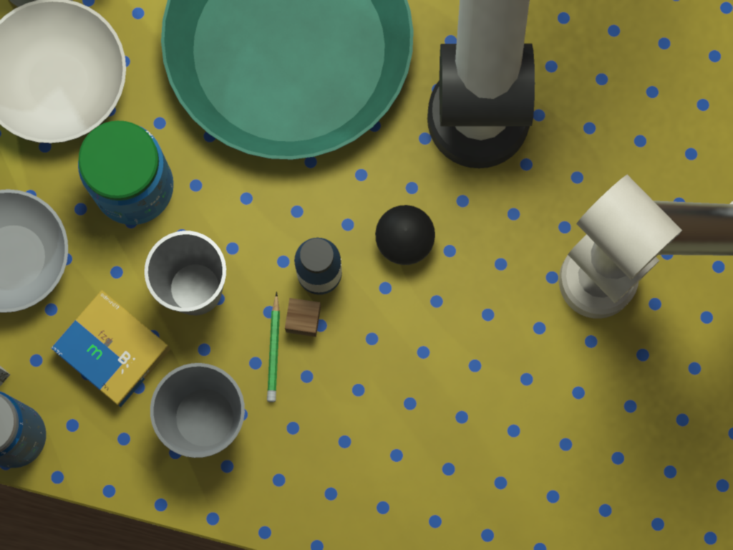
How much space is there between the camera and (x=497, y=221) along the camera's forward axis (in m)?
1.822

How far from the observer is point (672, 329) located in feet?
5.919

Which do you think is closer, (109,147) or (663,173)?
(109,147)

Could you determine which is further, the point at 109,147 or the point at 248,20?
the point at 248,20

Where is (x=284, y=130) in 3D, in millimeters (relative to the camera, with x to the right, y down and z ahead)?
(-79, -139, 1833)

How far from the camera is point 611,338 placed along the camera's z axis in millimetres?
1803

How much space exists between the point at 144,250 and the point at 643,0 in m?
0.543

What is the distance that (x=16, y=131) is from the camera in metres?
1.792

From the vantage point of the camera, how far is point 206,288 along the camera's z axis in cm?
180.7

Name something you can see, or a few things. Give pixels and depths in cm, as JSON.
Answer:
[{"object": "cube", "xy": [303, 317], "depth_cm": 177.7}, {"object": "bowl", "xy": [58, 70], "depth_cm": 184.3}]

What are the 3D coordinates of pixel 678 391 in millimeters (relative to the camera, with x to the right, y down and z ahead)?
(294, 110, 1794)

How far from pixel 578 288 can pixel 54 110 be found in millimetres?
532

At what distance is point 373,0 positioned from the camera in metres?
1.851

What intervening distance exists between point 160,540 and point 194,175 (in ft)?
2.361

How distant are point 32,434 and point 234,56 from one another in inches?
16.42

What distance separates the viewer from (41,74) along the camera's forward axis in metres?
1.842

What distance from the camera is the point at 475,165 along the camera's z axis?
1.816m
